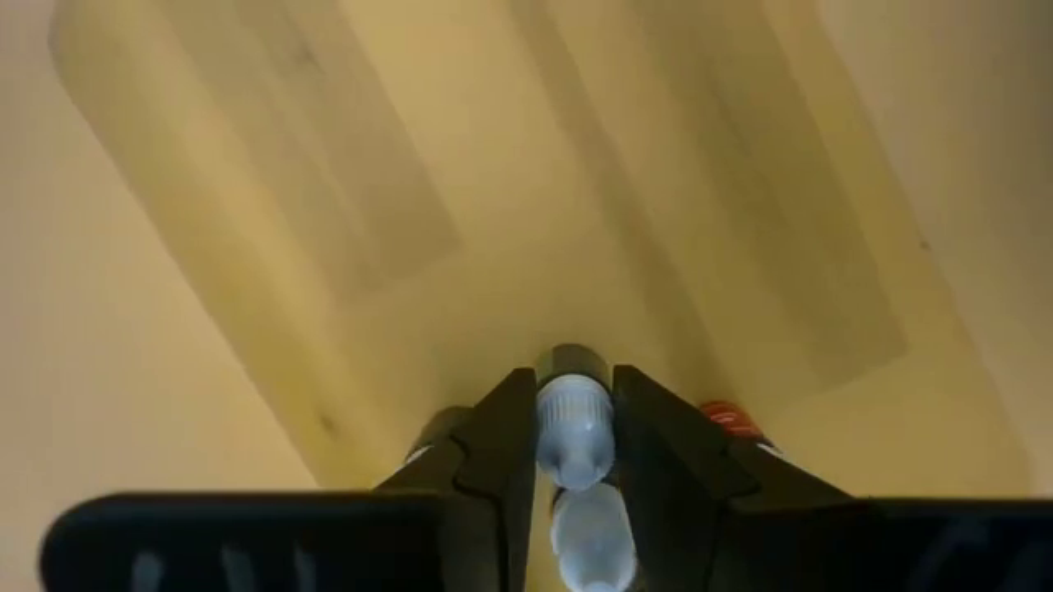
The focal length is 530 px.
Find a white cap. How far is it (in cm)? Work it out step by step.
Pixel: (576, 443)
Endpoints: (575, 375), (575, 489)
Apparent size = 489 - 375 = 114 px
True size: about 2.0 cm
Depth = focal length * true size / apparent size = 530 * 2.0 / 114 = 9.3 cm
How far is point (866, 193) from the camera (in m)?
0.126
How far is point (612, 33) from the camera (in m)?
0.124
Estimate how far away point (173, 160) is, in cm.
13.4
